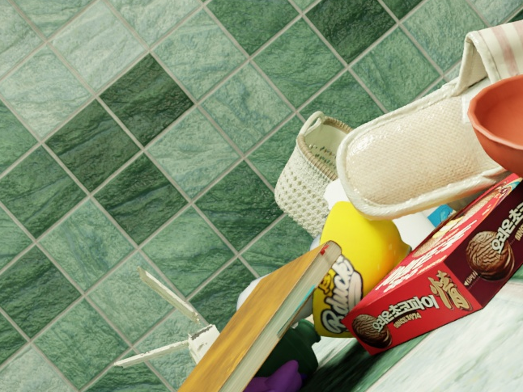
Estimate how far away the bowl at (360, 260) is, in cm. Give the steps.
Endpoints: (375, 220), (324, 336)
Actual size ~ 10.8 cm
Size in pixels = sqrt((375 - 324)**2 + (336 - 220)**2) = 127 px
Focal length ~ 740 px
Distance = focal length * actual size / size in pixels = 740 * 10.8 / 127 = 62.9 cm
